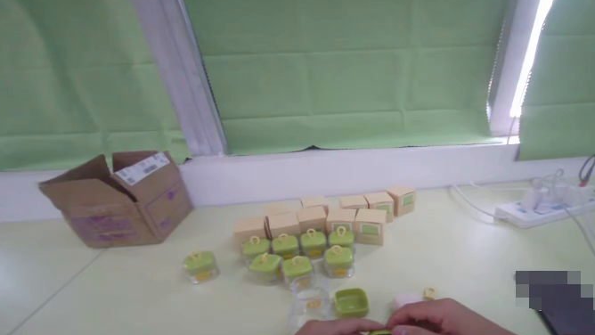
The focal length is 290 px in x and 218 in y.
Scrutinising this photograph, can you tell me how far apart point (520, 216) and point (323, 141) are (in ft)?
1.626

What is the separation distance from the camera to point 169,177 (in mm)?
703

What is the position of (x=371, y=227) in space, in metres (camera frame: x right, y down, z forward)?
(0.131, 0.141, 0.493)

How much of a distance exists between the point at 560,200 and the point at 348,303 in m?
0.500

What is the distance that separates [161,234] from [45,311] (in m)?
0.210

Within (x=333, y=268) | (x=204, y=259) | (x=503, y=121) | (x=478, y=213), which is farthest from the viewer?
(x=503, y=121)

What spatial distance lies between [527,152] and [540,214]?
248 mm

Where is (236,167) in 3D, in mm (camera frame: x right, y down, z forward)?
(-148, 0, 753)

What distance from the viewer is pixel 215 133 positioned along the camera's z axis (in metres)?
0.759

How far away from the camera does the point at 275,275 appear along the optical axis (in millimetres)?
444

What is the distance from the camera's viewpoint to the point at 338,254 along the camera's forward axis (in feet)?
1.437

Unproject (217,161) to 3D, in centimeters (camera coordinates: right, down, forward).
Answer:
(-19.9, -1.7, 77.3)

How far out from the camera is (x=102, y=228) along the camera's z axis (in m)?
0.616

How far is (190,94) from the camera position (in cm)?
70.7

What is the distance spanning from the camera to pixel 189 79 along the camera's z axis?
2.265 ft

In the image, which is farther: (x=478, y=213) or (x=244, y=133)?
(x=244, y=133)

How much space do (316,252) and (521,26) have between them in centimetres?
77.7

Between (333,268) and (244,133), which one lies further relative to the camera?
(244,133)

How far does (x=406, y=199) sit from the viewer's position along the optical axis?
0.589 meters

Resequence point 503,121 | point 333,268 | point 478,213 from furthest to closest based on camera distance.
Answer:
point 503,121 → point 478,213 → point 333,268

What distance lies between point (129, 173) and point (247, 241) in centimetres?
28.6

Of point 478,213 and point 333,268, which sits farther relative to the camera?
point 478,213

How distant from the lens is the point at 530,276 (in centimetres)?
36.6
